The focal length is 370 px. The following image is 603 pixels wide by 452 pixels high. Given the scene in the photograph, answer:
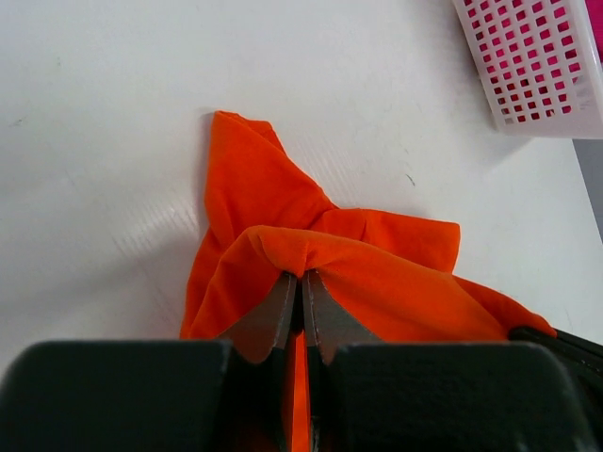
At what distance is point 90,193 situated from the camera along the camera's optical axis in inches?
7.39

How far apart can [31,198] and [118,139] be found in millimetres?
49

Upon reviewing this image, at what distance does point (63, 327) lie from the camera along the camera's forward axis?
0.183 meters

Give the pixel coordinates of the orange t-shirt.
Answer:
(283, 226)

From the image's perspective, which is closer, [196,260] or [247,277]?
[247,277]

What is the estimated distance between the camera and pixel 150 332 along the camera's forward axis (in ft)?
0.662

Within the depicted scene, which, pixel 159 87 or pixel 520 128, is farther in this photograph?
pixel 520 128

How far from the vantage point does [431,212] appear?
1.020ft

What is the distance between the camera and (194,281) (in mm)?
209

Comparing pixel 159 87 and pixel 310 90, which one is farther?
pixel 310 90

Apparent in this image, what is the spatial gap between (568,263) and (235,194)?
42.7cm

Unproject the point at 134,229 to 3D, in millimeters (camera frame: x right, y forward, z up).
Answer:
(-83, 197, 3)

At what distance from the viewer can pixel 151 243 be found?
0.201 m

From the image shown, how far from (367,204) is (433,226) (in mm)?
52

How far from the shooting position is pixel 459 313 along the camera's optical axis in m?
0.199

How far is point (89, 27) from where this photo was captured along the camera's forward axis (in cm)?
19.0

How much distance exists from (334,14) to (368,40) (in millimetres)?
33

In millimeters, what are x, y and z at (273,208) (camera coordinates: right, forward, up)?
(-11, 225, 16)
